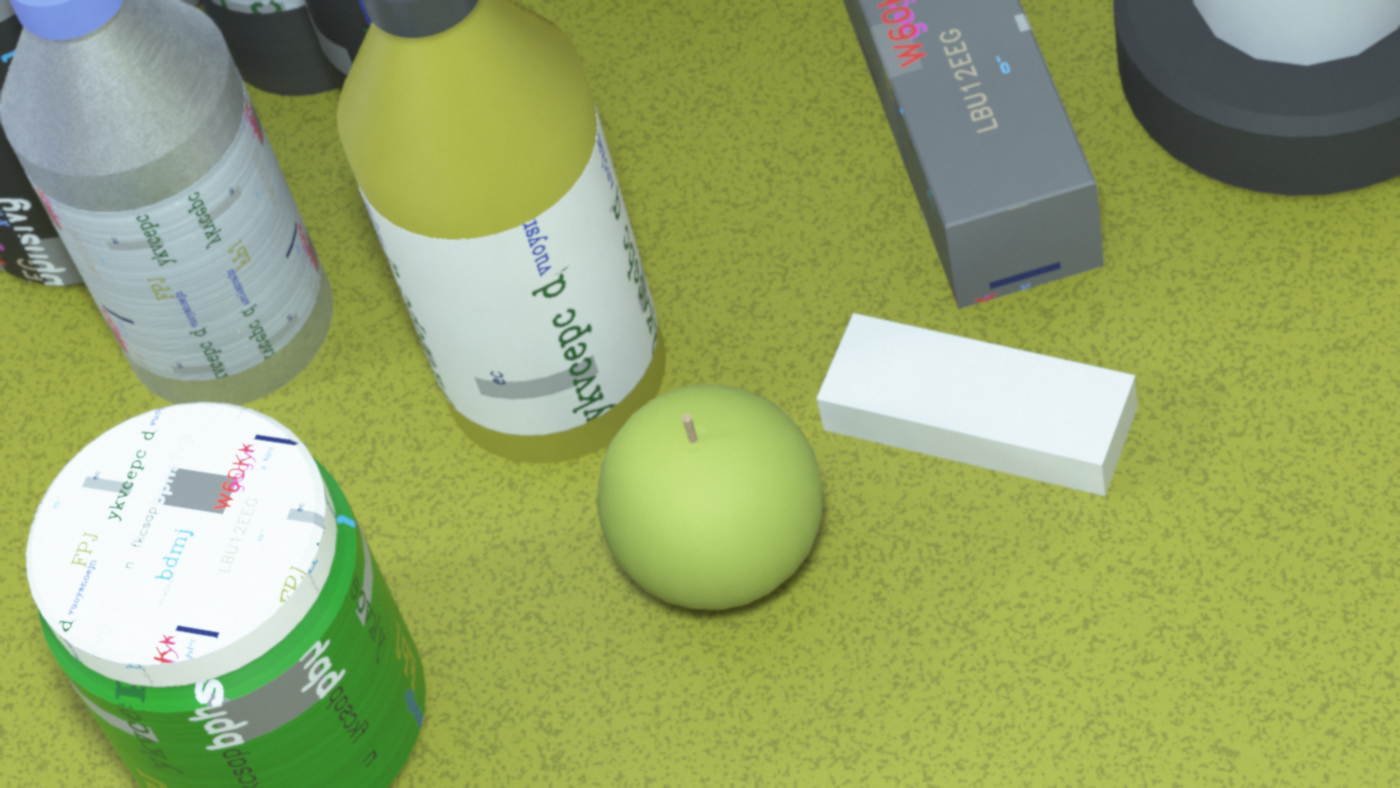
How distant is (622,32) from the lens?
0.984 metres

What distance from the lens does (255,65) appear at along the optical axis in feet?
3.226

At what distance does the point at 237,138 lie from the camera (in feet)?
2.814

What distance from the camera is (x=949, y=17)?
913mm

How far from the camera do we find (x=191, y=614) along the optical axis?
0.762 meters

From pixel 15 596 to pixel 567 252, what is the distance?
201 millimetres

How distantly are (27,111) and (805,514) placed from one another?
234 mm

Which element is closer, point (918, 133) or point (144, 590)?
point (144, 590)

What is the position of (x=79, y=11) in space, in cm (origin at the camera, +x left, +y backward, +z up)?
(16.1, -80.9, 9.9)

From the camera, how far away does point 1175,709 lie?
0.819 meters

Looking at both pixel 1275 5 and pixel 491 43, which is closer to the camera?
pixel 491 43

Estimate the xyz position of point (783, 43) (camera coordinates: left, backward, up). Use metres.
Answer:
(-0.026, -0.971, 0.109)

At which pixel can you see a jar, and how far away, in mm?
(224, 608), 761 mm

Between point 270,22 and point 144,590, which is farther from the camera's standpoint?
point 270,22

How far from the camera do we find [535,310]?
837 millimetres

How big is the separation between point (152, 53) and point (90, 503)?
0.414 feet

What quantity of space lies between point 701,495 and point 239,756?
5.36 inches

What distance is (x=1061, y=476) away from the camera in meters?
0.859
